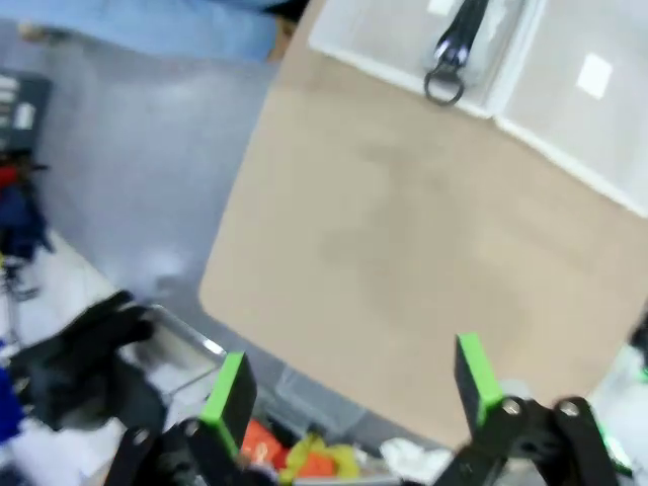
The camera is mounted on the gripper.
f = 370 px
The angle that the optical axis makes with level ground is 70 deg.
